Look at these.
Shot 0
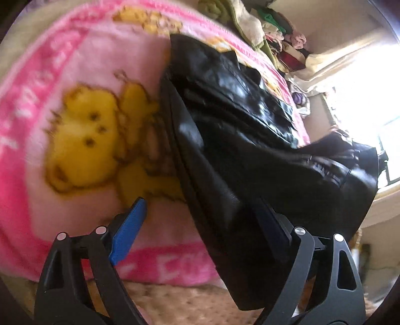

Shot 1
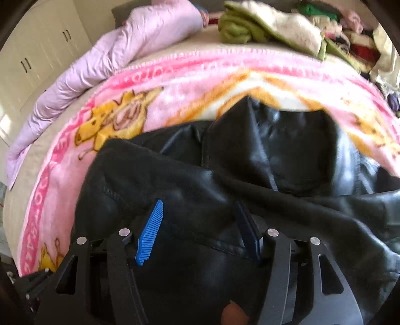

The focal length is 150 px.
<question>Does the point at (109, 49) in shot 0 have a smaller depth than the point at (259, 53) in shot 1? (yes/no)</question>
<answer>yes</answer>
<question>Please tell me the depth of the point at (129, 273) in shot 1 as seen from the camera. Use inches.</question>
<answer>1.8 inches</answer>
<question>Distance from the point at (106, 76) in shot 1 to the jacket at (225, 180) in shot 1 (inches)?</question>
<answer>26.9 inches</answer>
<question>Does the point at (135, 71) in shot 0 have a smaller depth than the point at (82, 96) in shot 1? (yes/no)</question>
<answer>yes</answer>
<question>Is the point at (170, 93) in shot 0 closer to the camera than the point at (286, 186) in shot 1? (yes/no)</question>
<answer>no</answer>
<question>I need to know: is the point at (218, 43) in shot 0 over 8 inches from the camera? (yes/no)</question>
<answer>yes</answer>
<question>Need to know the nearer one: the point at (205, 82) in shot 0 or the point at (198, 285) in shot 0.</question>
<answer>the point at (198, 285) in shot 0</answer>
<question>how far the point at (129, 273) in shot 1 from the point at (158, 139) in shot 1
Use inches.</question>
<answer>5.5 inches</answer>
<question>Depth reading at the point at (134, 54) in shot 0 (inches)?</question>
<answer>8.0 inches</answer>
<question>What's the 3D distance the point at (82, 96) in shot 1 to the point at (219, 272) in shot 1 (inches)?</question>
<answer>30.2 inches</answer>
